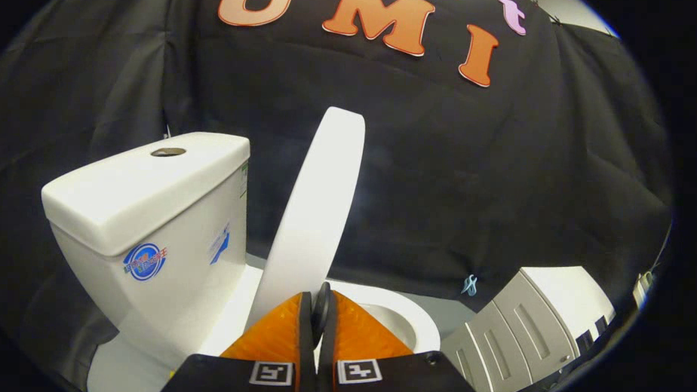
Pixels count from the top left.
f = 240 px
**Question:** Does pixel [249, 362] appear deeper in the image than pixel [150, 43]?
[a] Yes
[b] No
**Answer:** [b] No

**Question:** how far is it pixel [231, 110] to pixel [455, 169]
[a] 72 inches
[b] 44 inches
**Answer:** [b] 44 inches

**Question:** Give the 3D distance separating pixel [150, 43] and pixel [495, 250].
[a] 92 inches
[b] 48 inches
[c] 175 inches
**Answer:** [a] 92 inches

